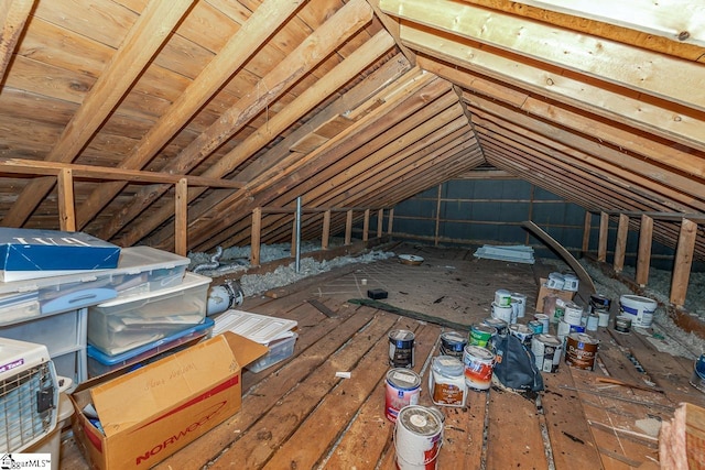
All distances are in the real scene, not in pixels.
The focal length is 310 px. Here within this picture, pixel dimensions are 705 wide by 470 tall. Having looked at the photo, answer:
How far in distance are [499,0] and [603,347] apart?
276cm

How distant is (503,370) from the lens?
1948mm

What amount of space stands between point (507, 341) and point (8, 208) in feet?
12.7

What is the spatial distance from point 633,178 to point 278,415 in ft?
10.9

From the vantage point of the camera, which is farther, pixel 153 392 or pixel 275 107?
pixel 275 107

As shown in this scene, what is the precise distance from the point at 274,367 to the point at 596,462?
1724mm

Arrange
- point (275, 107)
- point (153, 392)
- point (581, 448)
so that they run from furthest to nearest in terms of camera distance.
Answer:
point (275, 107) → point (581, 448) → point (153, 392)

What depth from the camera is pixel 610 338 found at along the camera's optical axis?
108 inches

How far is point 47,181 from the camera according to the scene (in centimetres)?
226

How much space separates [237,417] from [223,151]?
7.05 feet

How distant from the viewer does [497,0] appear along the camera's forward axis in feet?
3.62

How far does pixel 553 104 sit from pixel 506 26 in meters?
1.12

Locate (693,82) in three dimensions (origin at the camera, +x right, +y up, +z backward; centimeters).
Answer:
(115, 51, -105)

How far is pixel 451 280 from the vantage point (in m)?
4.73

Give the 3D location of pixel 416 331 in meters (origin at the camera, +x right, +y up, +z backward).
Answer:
(0.56, -0.85, -2.73)

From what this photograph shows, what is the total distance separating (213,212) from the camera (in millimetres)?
3467

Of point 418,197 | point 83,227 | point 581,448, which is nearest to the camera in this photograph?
point 581,448

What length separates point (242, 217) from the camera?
394cm

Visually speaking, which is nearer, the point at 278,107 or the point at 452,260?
the point at 278,107

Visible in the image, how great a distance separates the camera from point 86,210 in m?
2.74

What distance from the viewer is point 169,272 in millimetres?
1828

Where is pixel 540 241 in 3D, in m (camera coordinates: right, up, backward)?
(4.24, -0.15, -7.06)

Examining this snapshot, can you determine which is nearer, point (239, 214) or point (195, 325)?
point (195, 325)
